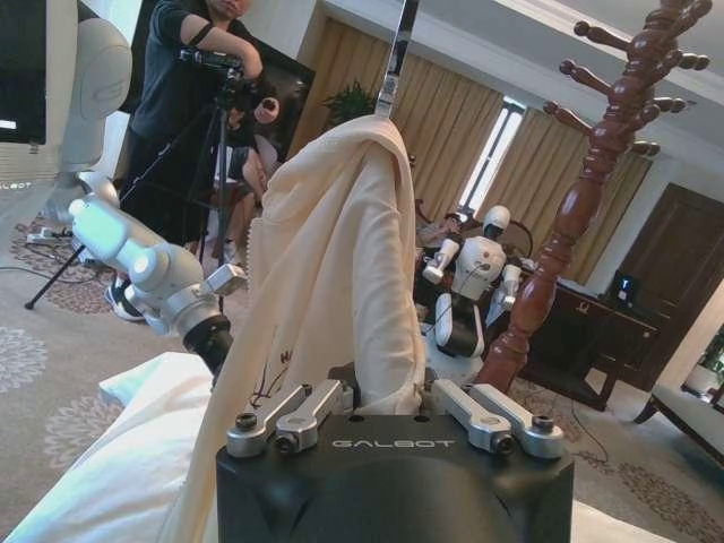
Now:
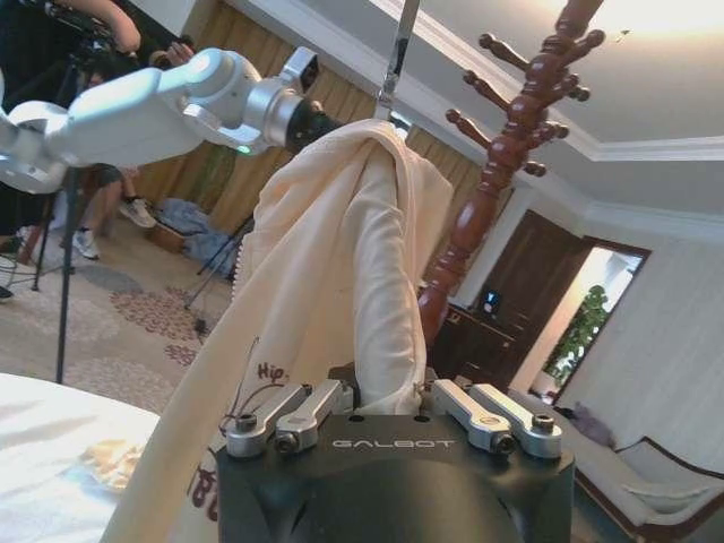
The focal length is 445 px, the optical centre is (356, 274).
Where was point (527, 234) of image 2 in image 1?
[670, 211]
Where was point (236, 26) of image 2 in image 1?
[346, 37]
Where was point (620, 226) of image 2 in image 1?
out of view
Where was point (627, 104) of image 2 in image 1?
out of view
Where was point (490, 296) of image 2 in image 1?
[624, 283]
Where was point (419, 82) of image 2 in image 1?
[531, 62]
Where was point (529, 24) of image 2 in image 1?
out of view
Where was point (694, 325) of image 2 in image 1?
out of view
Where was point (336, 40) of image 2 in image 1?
[441, 34]
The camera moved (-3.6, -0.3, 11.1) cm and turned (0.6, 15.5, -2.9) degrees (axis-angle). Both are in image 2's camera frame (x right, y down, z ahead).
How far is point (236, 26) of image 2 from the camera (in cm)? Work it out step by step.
Same point in image 1: (346, 37)
Lens distortion: small
With the camera's turn undone = (346, 37) rotated by (-0.6, -15.5, 2.9) degrees = (235, 30)
Disparity in y = 30 - 26 = 4 px, too small to triangulate
Depth by eye ≈ 436.2 cm
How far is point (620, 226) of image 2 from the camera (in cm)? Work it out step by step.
Same point in image 1: out of view, so can't triangulate
Depth by eye ≈ 460.7 cm
